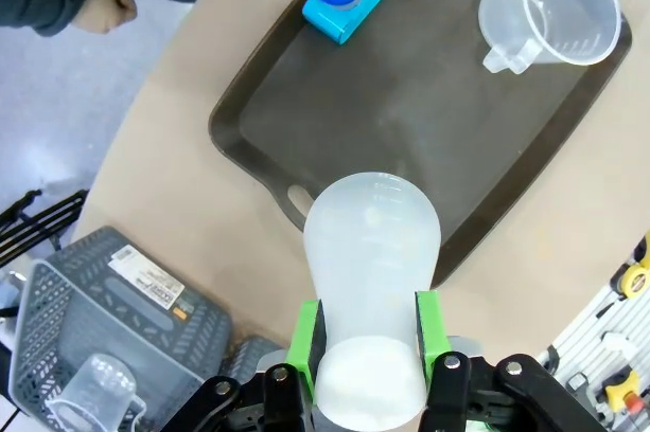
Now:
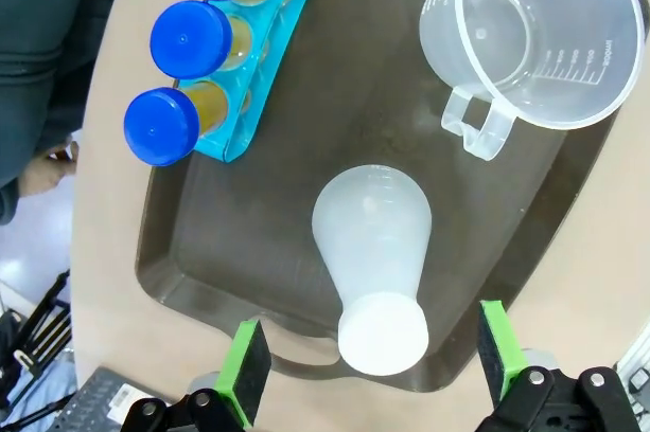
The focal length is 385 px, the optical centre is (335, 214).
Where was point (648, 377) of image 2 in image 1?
[585, 381]
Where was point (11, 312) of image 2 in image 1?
out of view
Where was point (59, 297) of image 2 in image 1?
[23, 212]
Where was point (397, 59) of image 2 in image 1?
[458, 21]
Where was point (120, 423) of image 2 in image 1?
[120, 274]
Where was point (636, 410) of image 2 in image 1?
hidden
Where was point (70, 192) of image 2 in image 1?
[66, 110]
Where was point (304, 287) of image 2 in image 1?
[344, 170]
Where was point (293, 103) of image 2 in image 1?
[382, 26]
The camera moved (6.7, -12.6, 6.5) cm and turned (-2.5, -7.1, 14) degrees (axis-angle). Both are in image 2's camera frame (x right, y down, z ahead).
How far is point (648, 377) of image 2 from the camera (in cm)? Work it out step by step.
In image 1: (585, 381)
Lens distortion: too large to triangulate
Depth ≈ 48.5 cm
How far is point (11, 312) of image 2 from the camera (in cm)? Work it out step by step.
In image 1: out of view, so can't triangulate
Depth ≈ 154.8 cm
